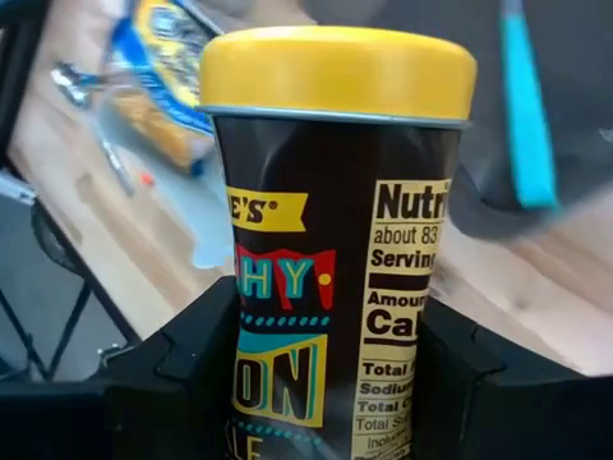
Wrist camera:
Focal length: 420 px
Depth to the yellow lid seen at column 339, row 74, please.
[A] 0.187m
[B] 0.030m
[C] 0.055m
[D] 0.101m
[C] 0.055m
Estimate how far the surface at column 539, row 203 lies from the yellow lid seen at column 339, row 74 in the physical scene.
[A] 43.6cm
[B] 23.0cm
[B] 23.0cm
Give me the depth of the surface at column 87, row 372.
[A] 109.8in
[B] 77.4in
[B] 77.4in
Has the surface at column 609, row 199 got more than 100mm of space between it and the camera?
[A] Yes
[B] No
[A] Yes
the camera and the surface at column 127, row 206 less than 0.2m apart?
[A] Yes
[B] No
[B] No
